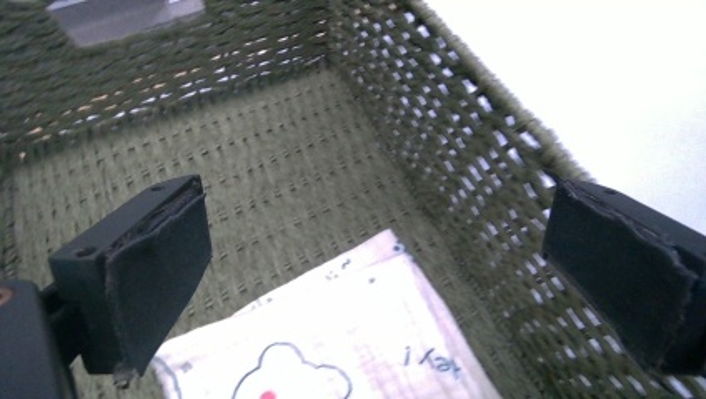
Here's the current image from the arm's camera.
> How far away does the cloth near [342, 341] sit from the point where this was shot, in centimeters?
It's 18.5 cm away.
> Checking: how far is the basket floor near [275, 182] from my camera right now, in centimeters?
25.4 cm or so.
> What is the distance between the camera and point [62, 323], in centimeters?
That's 5.9 cm.
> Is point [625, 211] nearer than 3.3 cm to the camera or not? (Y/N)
N.
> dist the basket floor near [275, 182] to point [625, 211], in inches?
Close to 8.3 in.
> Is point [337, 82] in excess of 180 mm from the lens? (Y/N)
Y.
